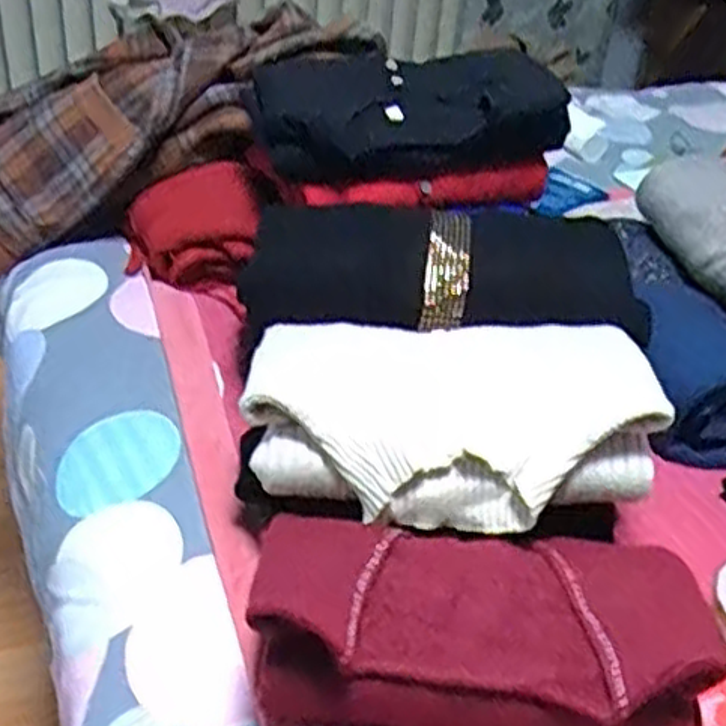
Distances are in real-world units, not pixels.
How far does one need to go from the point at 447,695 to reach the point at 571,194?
67.0 cm

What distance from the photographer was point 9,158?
937 millimetres

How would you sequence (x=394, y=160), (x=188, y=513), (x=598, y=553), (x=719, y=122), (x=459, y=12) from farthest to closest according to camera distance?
(x=459, y=12)
(x=719, y=122)
(x=394, y=160)
(x=188, y=513)
(x=598, y=553)

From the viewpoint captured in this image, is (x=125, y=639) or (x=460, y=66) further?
(x=460, y=66)

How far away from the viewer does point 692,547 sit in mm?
646

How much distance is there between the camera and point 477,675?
507 mm

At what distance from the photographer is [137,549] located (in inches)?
24.52

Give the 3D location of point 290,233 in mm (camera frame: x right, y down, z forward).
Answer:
(-61, -109, 783)

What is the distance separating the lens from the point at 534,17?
2165 millimetres

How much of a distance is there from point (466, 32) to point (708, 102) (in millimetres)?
928

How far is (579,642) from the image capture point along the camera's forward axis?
1.724 feet

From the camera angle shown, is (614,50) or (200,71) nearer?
(200,71)

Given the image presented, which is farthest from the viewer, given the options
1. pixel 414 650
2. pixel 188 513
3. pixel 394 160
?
pixel 394 160

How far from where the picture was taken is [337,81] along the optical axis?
0.830m

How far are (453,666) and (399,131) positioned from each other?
18.85 inches

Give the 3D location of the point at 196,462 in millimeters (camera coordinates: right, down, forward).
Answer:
(-124, 74, 687)

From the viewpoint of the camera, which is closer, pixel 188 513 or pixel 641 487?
pixel 641 487

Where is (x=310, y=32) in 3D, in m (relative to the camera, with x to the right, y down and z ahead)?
(-0.050, -0.312, 0.881)

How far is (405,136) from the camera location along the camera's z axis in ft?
2.665

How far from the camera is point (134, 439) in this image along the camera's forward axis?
0.709 metres

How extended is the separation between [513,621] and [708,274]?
0.399m

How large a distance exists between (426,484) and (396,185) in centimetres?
32.7

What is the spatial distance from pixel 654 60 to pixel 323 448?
7.081 feet
